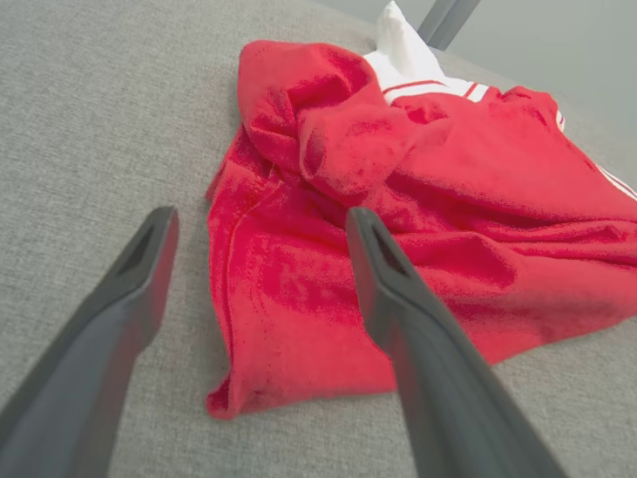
I'd like the distance from the camera to the surface at (47,94). In centimeters, please. Return JSON.
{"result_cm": 17.1}
Nearer to camera: the surface at (158,361), or the surface at (25,57)? Return JSON.
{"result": "surface at (158,361)"}
Say the depth of the surface at (83,59). In centimeters, please. Return JSON.
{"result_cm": 19.1}
What's the distance to the surface at (76,181) from the camera position in centimeters? Return JSON.
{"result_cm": 15.4}
what depth is the surface at (381,112) at
In centimeters, please. Return JSON.
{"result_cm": 20.1}
